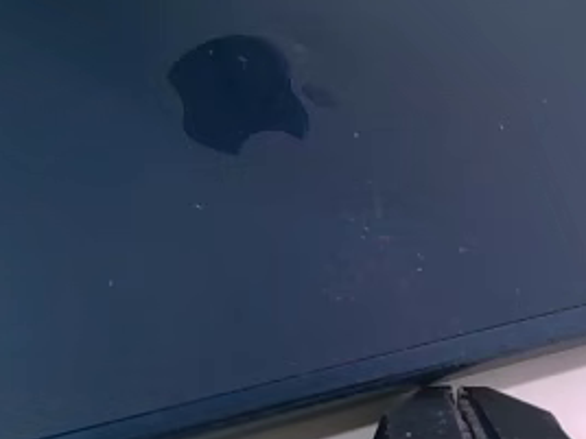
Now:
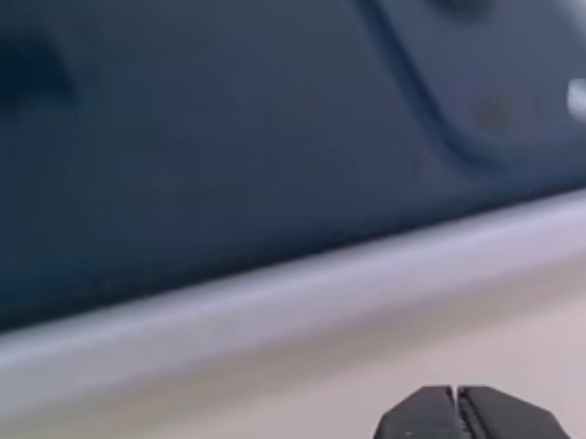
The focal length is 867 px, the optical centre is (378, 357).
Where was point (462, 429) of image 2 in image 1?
on the gripper
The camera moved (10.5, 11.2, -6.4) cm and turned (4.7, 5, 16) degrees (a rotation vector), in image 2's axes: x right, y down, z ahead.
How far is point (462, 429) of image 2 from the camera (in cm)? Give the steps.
Match in image 1: it moves with the camera, so can't triangulate
Estimated depth ≈ 8.3 cm
